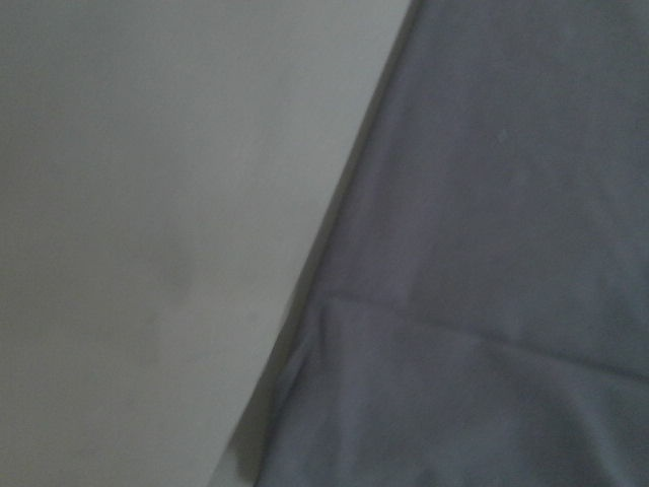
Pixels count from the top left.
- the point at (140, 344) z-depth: 21.1 cm
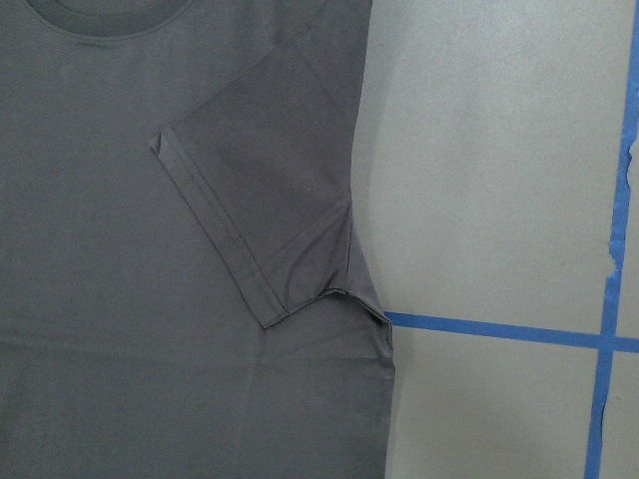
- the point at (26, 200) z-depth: 38.4 cm
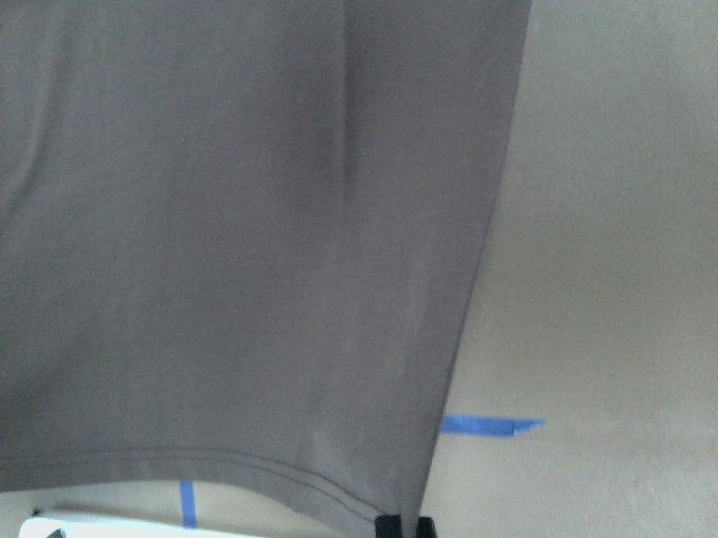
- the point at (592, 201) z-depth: 25.0 cm
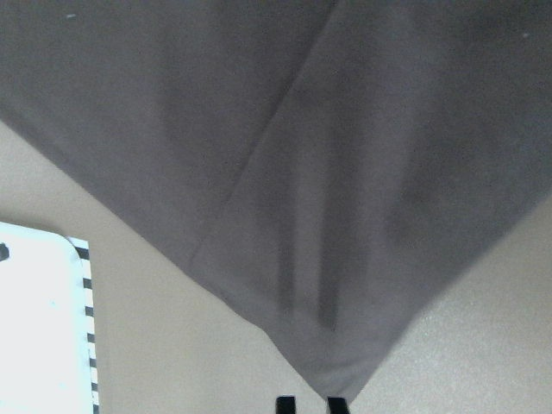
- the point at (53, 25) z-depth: 20.7 cm
